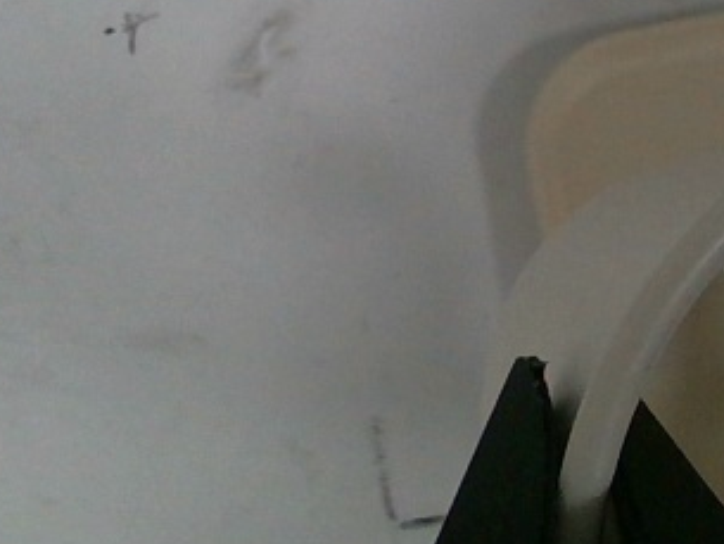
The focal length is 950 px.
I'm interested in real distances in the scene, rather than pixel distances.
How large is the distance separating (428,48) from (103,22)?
4.36 inches

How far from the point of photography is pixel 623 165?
0.271 meters

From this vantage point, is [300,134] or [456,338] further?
[300,134]

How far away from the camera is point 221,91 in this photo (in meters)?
0.305

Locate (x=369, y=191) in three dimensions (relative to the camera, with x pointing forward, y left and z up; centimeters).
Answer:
(28.8, -0.2, 2.5)

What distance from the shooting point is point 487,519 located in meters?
0.076

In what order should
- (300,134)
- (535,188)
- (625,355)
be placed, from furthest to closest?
(300,134) > (535,188) > (625,355)

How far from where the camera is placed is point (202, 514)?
0.918ft

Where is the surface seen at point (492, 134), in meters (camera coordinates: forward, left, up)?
(0.283, -0.040, 0.042)

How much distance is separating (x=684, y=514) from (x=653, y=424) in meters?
0.012

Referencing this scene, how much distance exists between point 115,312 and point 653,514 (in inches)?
9.52

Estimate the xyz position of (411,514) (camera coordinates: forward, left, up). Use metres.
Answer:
(0.268, -0.014, -0.066)

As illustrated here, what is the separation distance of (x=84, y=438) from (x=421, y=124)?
0.135 metres

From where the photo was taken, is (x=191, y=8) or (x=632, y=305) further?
(x=191, y=8)

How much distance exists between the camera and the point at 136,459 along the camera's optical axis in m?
0.287

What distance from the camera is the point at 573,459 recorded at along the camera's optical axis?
8.1 cm

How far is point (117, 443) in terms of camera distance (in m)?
0.289

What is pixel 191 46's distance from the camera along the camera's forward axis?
31.0 cm

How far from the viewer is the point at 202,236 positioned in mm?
296

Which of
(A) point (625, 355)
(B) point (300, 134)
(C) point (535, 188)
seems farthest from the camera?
(B) point (300, 134)

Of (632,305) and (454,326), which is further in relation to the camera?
(454,326)

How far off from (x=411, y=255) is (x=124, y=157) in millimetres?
98

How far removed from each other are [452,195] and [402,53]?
50 mm
